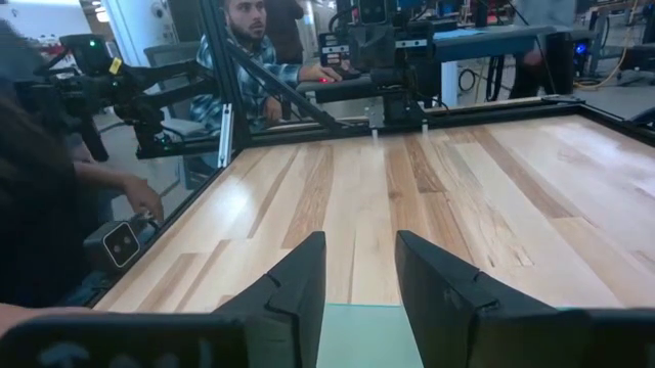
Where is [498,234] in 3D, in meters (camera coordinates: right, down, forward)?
(0.189, 0.054, 0.363)

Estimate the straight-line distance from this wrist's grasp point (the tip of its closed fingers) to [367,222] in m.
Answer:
0.315

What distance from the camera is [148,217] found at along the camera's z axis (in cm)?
46.9

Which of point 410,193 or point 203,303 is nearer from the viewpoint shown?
point 203,303

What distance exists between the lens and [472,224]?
1.272 feet

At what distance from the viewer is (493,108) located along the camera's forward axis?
2.459ft

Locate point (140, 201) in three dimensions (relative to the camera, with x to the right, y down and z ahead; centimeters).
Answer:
(-27.2, 2.4, 48.1)

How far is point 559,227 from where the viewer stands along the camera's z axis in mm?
360

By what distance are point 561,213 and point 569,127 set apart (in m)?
0.342

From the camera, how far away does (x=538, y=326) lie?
0.045 m

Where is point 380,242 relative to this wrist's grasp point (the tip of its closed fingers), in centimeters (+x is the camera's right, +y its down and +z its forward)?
(5.0, 4.7, 27.0)

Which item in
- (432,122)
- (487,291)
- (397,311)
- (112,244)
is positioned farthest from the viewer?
(432,122)

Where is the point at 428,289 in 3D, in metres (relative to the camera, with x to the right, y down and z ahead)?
(0.024, 0.025, 0.080)

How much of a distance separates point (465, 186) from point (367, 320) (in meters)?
0.275

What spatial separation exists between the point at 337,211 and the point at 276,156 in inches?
11.31

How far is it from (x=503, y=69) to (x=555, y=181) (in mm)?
1121

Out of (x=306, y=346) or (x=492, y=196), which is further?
(x=492, y=196)

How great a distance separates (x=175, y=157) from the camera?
834 millimetres

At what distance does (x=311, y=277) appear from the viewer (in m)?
0.073

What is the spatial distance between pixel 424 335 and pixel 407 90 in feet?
2.227

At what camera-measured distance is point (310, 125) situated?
0.800 meters

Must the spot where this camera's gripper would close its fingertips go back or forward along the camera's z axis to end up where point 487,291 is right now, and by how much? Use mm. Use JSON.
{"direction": "back", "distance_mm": 44}

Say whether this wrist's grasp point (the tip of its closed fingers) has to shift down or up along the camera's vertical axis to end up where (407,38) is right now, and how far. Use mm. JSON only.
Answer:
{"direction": "up", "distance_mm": 264}

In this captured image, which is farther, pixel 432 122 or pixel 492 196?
pixel 432 122

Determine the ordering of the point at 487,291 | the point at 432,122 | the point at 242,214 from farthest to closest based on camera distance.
the point at 432,122 → the point at 242,214 → the point at 487,291

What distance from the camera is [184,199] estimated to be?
55.7 centimetres

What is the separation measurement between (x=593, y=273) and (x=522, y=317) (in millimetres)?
330
